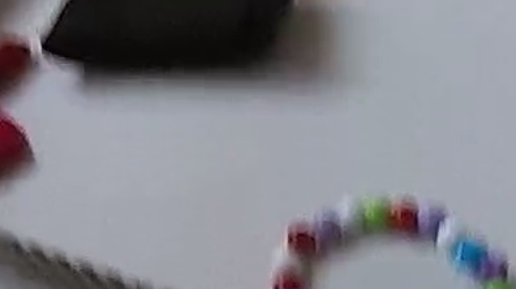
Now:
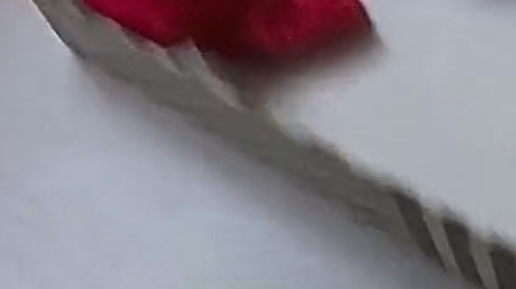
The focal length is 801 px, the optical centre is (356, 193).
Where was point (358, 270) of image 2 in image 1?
out of view
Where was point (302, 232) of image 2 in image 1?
out of view
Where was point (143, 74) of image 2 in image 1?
out of view
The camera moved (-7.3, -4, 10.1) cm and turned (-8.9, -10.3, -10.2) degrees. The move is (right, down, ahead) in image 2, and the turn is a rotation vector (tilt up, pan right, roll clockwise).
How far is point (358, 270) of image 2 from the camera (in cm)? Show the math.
In image 1: out of view, so can't triangulate
Depth ≈ 19.3 cm
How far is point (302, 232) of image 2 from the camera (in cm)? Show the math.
In image 1: out of view, so can't triangulate
Depth ≈ 20.1 cm
